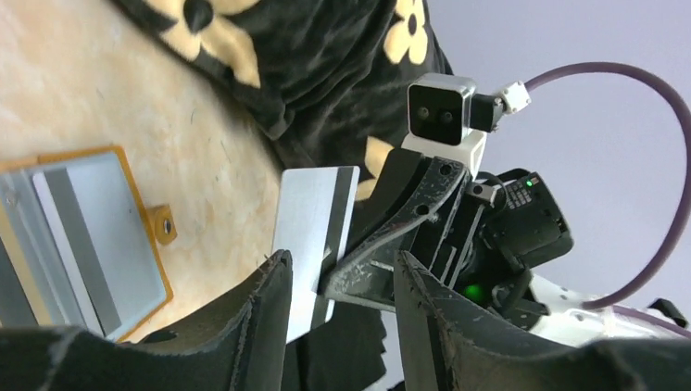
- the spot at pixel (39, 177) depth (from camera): 18cm
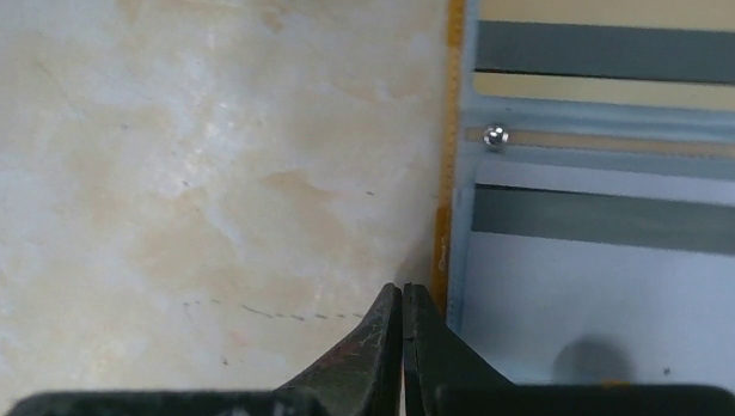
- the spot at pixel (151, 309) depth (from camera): 17cm
